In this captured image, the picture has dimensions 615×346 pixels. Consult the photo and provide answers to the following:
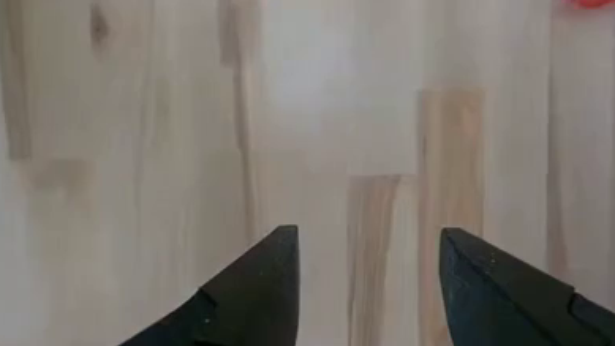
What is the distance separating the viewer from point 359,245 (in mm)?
300

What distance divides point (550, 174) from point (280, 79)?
17.9 cm

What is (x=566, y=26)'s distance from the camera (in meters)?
0.305

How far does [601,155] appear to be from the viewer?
0.320 meters

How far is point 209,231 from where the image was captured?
284 millimetres

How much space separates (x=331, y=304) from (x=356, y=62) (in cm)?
14.0

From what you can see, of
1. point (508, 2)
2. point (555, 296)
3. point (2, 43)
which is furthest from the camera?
point (508, 2)

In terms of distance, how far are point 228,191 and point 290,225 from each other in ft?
0.129

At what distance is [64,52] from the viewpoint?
26.1cm

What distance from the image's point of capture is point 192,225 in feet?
0.926

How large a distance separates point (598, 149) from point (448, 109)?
0.351 feet

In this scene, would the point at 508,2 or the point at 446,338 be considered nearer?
the point at 508,2

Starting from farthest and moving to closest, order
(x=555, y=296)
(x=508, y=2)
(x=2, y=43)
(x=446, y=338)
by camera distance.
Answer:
(x=446, y=338)
(x=508, y=2)
(x=2, y=43)
(x=555, y=296)

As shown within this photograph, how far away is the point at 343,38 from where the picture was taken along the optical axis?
0.929ft

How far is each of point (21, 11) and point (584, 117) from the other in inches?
12.79

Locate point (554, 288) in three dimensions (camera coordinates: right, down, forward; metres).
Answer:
(0.037, 0.017, 0.075)

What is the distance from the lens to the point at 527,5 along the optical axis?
29.9cm

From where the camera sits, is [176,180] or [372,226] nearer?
[176,180]

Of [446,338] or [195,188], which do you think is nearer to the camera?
[195,188]

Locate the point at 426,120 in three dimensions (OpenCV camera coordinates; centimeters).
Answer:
(7.0, -3.1, 29.7)

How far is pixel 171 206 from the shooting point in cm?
27.9

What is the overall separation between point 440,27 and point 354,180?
0.102 metres

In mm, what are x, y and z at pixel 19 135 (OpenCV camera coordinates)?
(-145, -19, 262)
